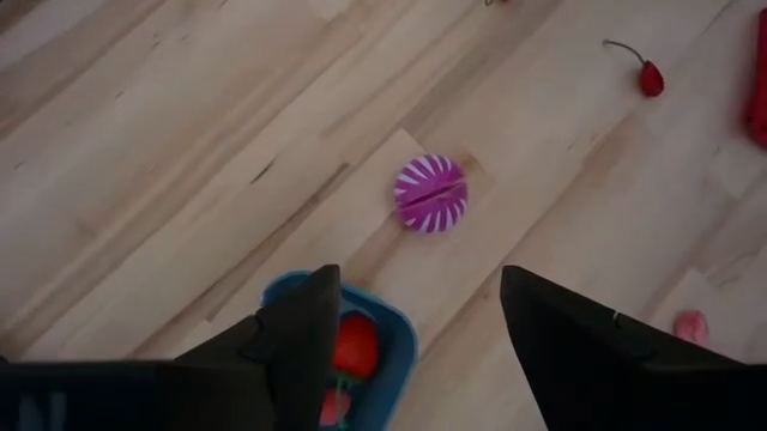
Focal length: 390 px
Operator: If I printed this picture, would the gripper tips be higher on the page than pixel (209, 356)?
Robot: yes
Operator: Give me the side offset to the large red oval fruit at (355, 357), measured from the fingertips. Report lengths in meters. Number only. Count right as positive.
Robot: -0.032
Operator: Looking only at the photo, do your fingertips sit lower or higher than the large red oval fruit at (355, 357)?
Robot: higher
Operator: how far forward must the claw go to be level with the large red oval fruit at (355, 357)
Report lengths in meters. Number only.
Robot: 0.119
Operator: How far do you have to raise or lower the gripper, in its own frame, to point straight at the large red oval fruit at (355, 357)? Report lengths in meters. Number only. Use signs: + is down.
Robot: 0.122
